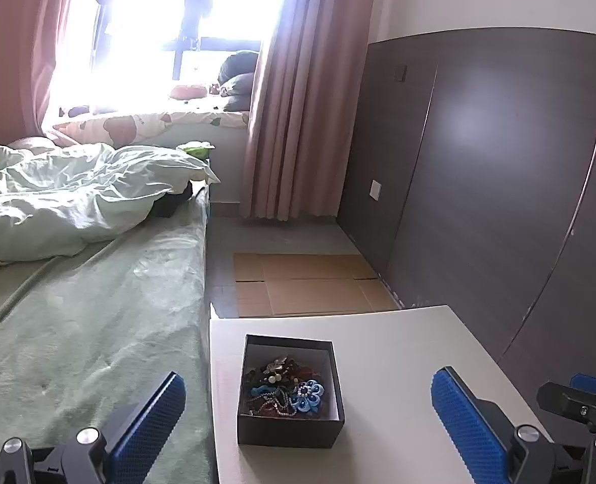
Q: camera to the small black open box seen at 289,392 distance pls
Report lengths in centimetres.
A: 31.9
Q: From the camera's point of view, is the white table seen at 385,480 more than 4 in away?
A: Yes
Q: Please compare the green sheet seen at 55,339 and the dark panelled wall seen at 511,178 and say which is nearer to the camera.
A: green sheet
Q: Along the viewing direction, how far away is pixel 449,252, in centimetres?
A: 103.1
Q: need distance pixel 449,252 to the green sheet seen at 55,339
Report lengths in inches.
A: 45.2
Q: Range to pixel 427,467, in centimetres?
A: 26.0
